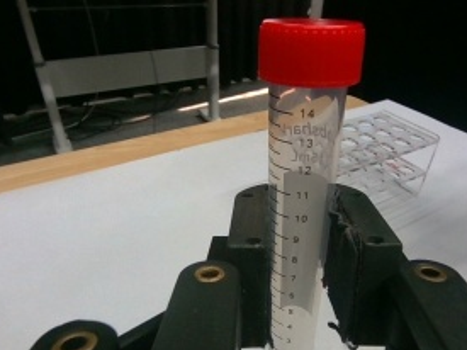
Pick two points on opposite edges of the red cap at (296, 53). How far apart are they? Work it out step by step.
Physical span ≈ 2.0 cm
Edges: (258, 53), (362, 53)
Span in pixels = 362 − 258 = 104 px
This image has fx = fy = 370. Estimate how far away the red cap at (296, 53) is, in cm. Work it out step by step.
Depth = focal length × physical span / span in pixels = 370 × 2.0 / 104 = 7.1 cm
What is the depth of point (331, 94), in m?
0.073
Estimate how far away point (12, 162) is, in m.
1.586
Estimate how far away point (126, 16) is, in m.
1.787
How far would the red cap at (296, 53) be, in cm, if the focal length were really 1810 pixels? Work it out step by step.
Depth = focal length × physical span / span in pixels = 1810 × 2.0 / 104 = 34.8 cm
